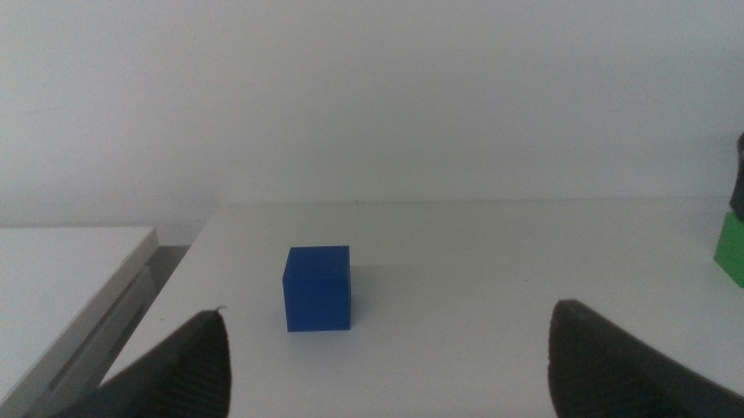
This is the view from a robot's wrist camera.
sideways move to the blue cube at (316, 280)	Left 5 centimeters
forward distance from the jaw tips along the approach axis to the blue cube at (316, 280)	26 centimeters
